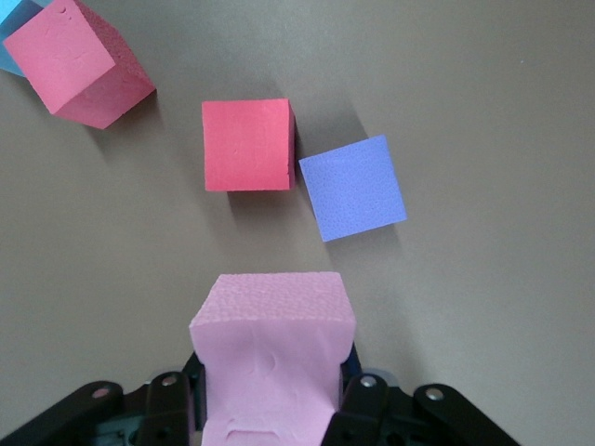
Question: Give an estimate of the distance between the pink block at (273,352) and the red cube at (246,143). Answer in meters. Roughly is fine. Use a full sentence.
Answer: The direct distance between the pink block at (273,352) and the red cube at (246,143) works out to 0.16 m.

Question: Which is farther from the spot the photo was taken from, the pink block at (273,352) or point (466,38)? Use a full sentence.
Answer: Of the pink block at (273,352) and point (466,38), the more remote from the camera is point (466,38).

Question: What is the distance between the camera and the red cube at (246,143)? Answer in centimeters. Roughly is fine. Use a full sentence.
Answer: From the lens, the red cube at (246,143) is about 25 cm away.

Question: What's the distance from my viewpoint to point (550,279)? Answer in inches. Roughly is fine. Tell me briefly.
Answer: Point (550,279) is at a depth of 12 in.

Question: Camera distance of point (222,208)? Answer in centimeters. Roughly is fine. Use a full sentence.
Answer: The estimated depth of point (222,208) from the camera is 31 cm.

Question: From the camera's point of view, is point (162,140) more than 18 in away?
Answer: no

